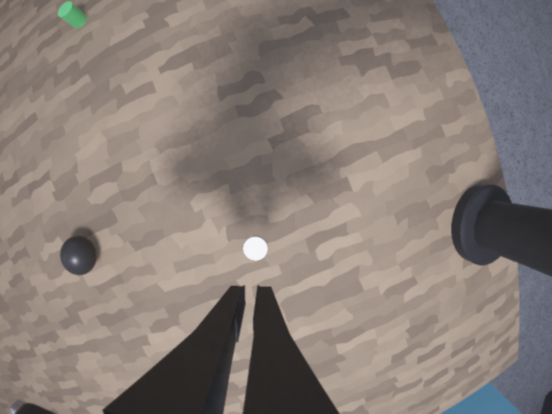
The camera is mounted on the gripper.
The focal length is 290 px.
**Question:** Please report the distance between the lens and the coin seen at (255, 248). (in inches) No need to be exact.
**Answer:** 10 in.

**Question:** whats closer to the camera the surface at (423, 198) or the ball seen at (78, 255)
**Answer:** The ball seen at (78, 255).

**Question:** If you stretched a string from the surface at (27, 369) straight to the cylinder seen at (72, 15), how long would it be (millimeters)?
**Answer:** 487 mm.

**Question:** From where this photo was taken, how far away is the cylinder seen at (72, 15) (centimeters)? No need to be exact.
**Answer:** 20 cm.

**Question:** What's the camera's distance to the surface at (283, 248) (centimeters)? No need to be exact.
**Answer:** 26 cm.

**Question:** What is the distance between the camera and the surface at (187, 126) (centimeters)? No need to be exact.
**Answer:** 25 cm.

